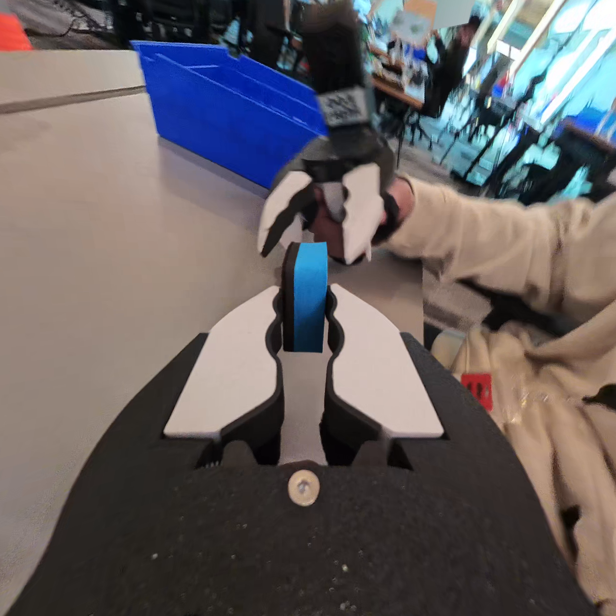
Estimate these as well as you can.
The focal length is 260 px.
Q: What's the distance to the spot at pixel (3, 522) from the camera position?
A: 12.5cm.
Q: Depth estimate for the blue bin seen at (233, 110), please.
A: 32.9cm.
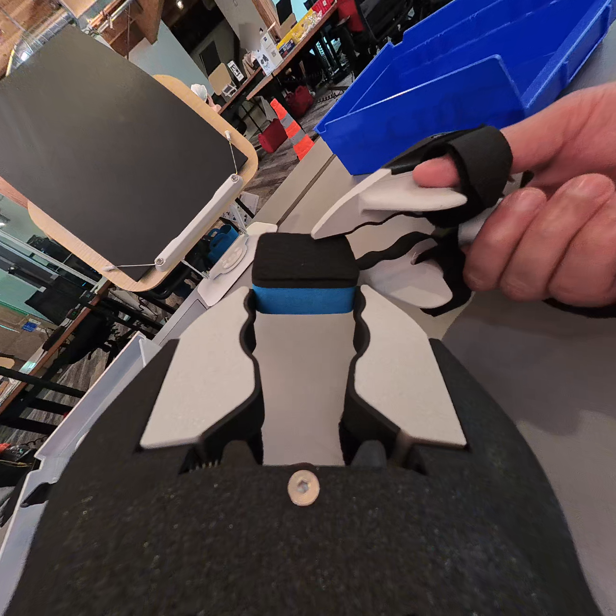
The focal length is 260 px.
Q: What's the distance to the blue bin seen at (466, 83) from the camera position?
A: 23.5cm.
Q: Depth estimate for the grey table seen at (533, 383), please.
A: 16.4cm.
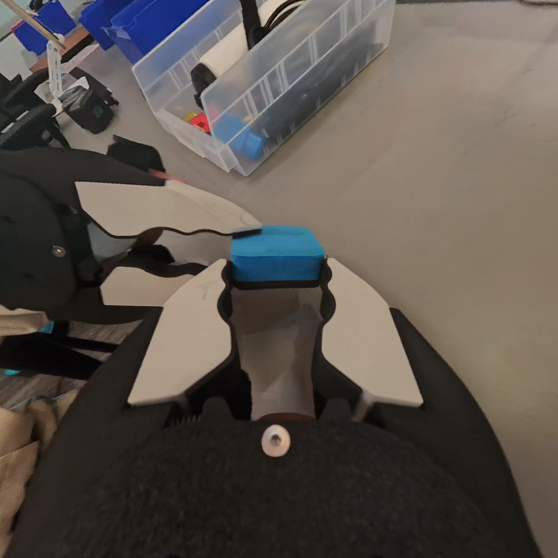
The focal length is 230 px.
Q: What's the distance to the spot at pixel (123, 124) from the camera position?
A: 54.9cm.
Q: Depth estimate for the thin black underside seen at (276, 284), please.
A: 13.1cm.
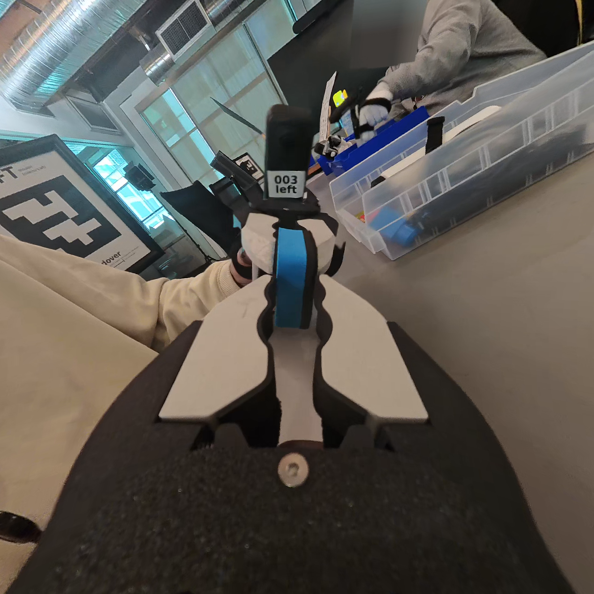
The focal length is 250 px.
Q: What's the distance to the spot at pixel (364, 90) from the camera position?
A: 282.3cm.
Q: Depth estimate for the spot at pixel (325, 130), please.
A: 206.3cm.
